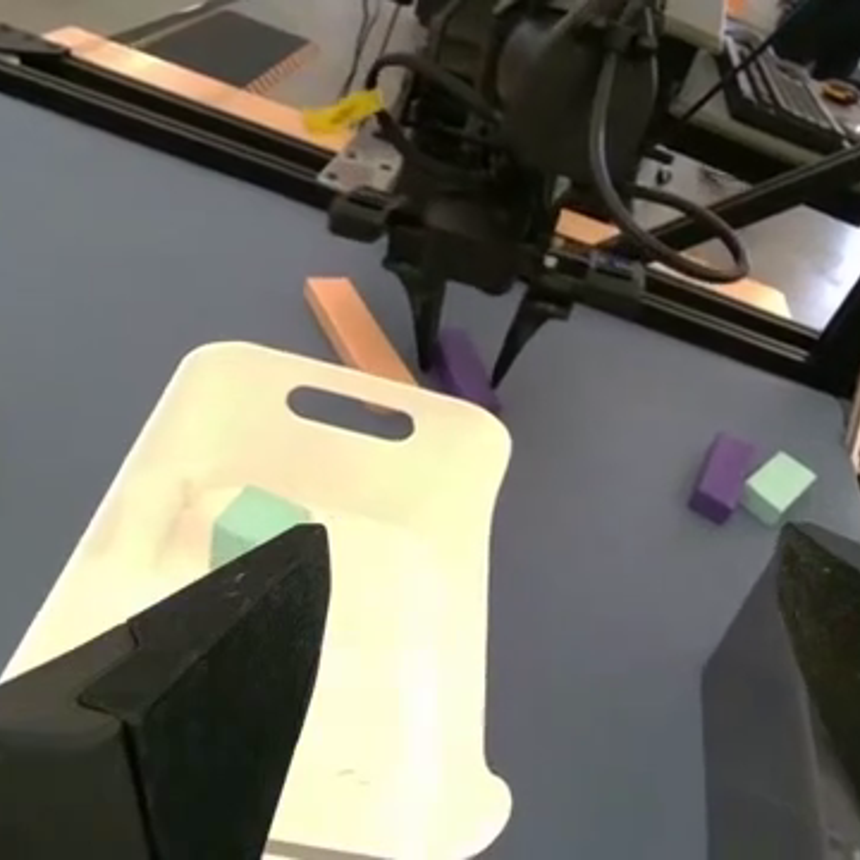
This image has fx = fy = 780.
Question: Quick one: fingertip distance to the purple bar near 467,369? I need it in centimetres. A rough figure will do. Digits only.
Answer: 38

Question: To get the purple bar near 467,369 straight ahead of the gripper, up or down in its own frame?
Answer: down

